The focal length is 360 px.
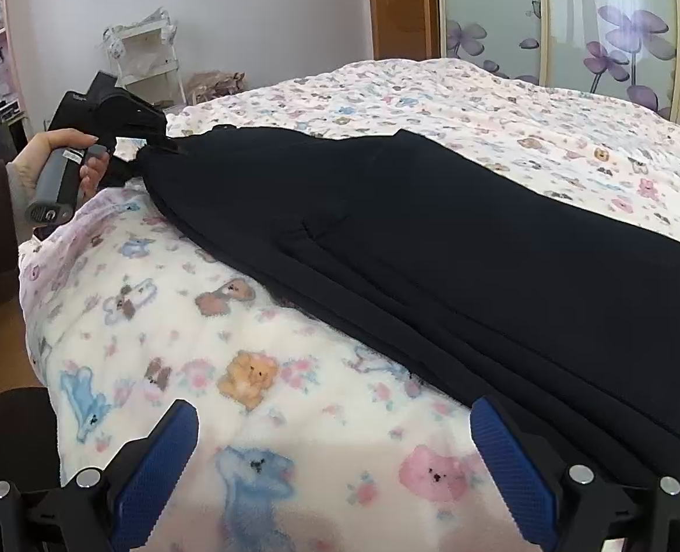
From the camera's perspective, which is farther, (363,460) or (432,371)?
(432,371)

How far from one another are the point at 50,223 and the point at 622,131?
107.0 cm

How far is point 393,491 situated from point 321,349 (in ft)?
0.267

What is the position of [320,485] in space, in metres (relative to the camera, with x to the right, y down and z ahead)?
(-0.007, 0.079, 0.119)

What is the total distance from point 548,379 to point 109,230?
1.210 ft

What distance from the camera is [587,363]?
0.504 feet

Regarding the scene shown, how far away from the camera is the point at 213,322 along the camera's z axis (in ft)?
0.639

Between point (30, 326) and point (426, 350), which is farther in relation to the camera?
point (30, 326)

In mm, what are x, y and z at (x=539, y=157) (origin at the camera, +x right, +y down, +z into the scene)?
(262, -161, 405)

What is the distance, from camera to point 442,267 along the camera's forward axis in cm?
22.3

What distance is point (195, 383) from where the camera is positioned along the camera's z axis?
0.161 meters

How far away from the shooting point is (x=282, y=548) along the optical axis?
3.85 inches

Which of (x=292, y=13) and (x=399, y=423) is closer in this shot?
(x=399, y=423)

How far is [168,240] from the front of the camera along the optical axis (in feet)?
0.923

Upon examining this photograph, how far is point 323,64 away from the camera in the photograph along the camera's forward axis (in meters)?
2.791

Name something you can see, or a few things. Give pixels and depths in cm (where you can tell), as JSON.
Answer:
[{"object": "black pants", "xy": [453, 272], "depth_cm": 21.9}, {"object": "flower-patterned glass wardrobe", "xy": [627, 28]}, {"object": "teddy-bear print blanket", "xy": [278, 505], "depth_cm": 11.2}]

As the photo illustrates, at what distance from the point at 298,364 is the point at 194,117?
2.141 ft

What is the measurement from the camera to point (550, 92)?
90.4 cm
